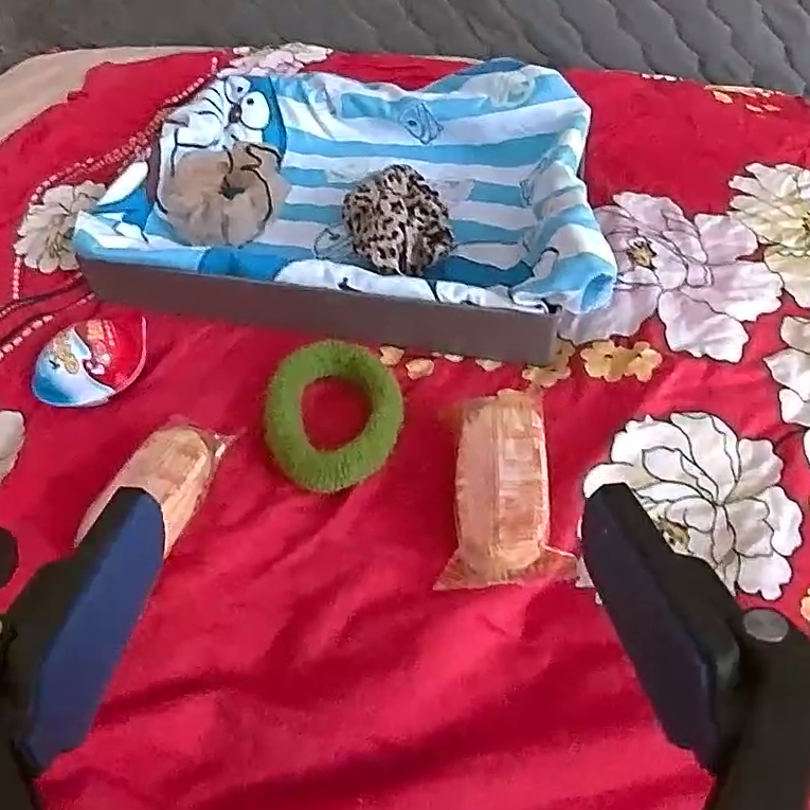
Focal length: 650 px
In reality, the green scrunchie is sixty-eight millimetres wide.
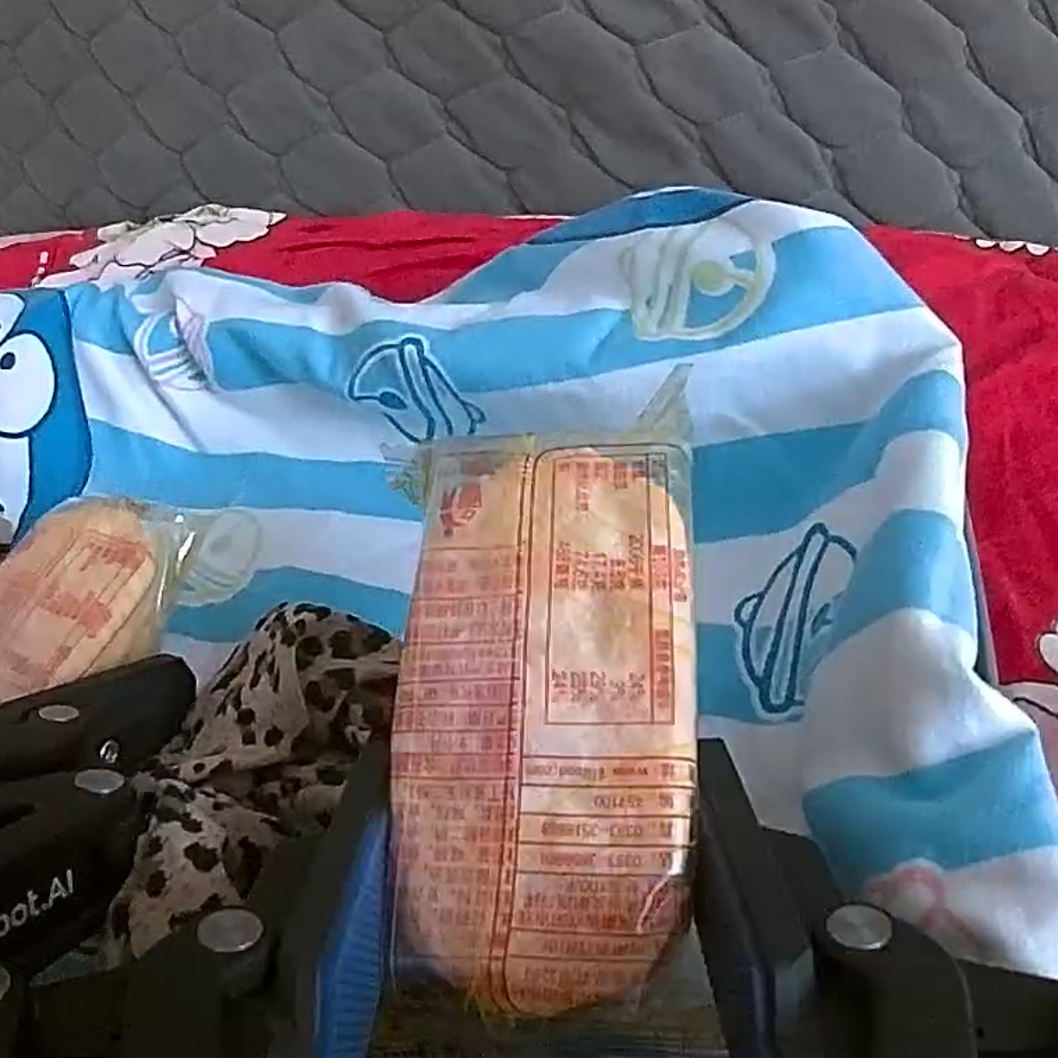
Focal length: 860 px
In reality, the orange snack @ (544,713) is thirty-eight millimetres wide.
